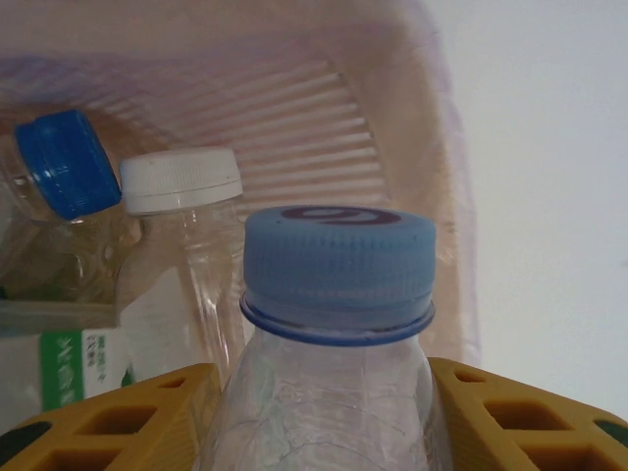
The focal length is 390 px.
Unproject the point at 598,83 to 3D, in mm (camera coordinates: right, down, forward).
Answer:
(175, -92, 233)

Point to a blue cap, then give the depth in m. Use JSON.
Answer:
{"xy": [339, 265], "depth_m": 0.059}

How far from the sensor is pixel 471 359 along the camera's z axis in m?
0.320

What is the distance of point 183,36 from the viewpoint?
7.8 cm

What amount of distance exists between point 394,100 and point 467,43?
20.0 cm

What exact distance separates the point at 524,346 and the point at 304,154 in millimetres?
263

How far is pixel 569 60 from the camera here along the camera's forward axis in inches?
9.31

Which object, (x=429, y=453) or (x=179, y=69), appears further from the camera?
(x=179, y=69)

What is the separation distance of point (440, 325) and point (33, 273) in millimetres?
160

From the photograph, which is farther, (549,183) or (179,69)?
(549,183)

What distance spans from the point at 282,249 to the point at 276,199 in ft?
0.293

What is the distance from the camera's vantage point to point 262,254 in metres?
0.063

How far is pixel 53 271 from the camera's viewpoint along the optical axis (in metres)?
0.156

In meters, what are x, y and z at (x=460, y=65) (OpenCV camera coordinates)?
(0.105, -0.119, 0.268)

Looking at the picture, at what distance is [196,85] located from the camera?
103 mm

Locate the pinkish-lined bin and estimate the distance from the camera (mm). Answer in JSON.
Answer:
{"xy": [392, 128], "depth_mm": 114}

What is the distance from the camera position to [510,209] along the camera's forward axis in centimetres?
27.6

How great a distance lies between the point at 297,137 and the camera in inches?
4.86

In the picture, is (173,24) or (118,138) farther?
(118,138)
